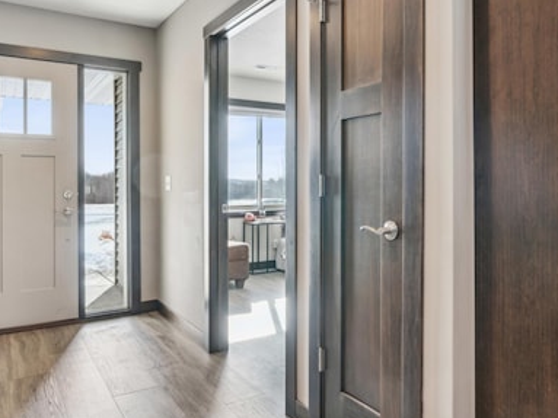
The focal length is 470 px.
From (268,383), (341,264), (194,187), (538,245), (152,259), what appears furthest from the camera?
(152,259)

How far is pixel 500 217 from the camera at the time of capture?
151 centimetres

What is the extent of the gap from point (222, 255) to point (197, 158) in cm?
73

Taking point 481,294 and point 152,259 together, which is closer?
point 481,294

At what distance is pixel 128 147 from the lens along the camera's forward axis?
161 inches

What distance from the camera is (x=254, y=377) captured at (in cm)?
285

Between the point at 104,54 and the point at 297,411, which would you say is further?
the point at 104,54

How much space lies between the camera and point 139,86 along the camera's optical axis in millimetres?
4090

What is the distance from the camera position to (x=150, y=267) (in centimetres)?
420

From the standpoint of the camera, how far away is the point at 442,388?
1582 mm

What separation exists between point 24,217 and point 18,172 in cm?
36

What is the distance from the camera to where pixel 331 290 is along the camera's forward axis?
6.92 feet

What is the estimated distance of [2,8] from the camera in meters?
3.53

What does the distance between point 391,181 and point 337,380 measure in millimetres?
921

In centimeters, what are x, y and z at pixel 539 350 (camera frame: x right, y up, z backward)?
(78, -42, -143)

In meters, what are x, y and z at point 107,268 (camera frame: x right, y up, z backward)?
(-1.71, -0.59, -4.72)

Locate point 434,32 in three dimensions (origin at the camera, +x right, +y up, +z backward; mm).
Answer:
(522, 591, -1551)

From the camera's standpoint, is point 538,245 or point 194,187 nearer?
point 538,245

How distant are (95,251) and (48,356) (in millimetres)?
1475

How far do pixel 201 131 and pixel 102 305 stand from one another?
79.3 inches

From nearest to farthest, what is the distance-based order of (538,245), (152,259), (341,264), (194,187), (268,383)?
1. (538,245)
2. (341,264)
3. (268,383)
4. (194,187)
5. (152,259)

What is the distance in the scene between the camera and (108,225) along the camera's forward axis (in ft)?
14.2

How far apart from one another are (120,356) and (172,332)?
538mm
